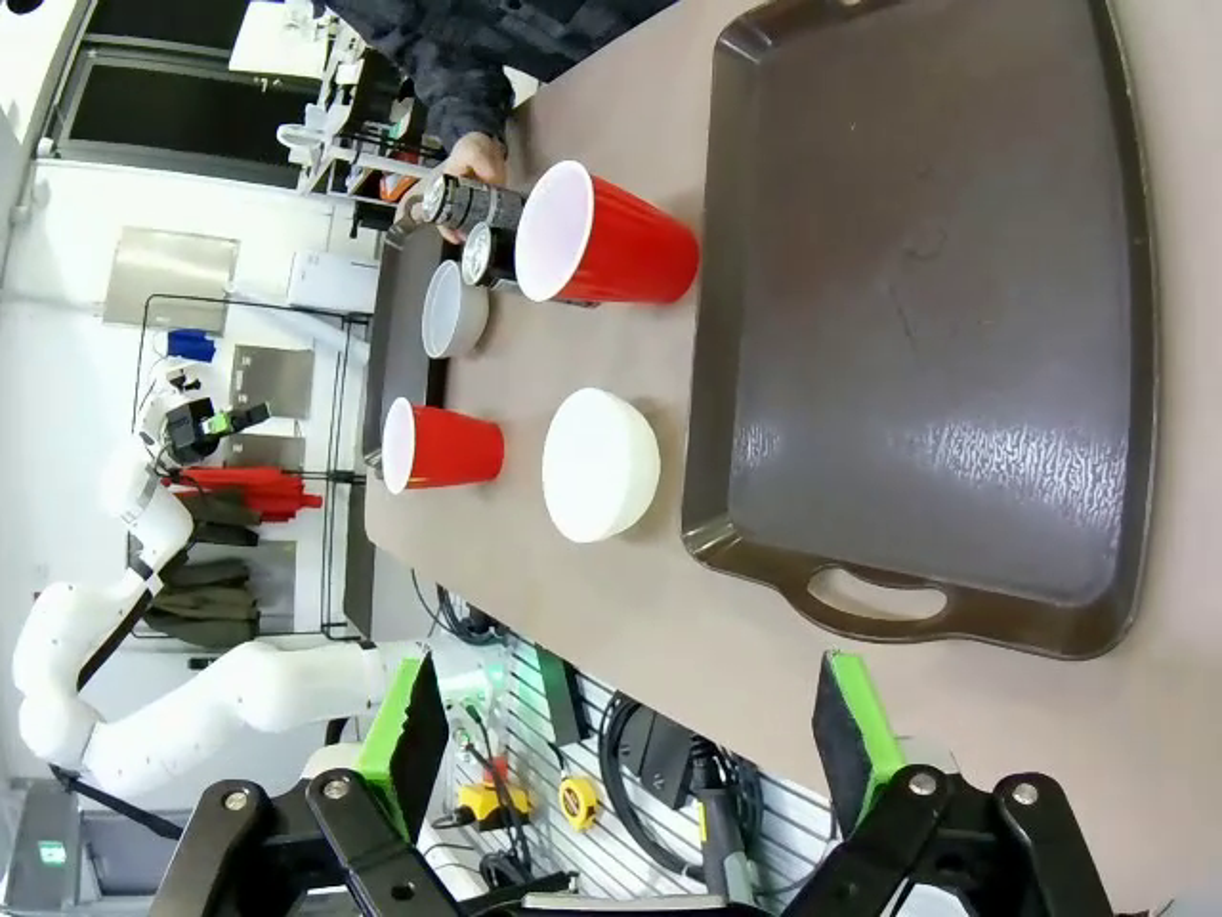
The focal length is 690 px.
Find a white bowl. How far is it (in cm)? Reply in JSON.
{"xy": [600, 449], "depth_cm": 48.9}
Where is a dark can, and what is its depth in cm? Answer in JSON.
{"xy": [451, 199], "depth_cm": 59.5}
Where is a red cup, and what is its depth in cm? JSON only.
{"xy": [596, 243], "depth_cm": 41.6}
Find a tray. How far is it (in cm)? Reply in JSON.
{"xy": [927, 381], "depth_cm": 33.2}
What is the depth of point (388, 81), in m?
2.531
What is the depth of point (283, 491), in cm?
337.5
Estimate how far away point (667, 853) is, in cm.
68.4
